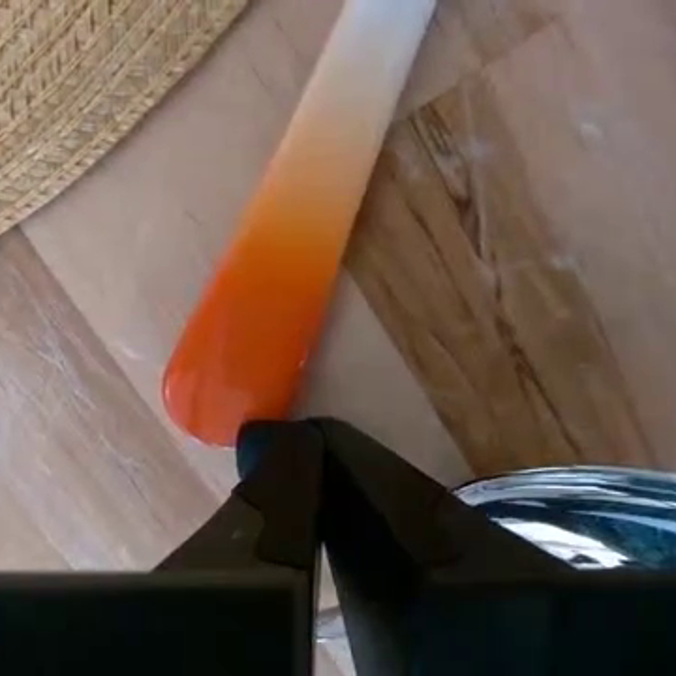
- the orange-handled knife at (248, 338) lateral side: left
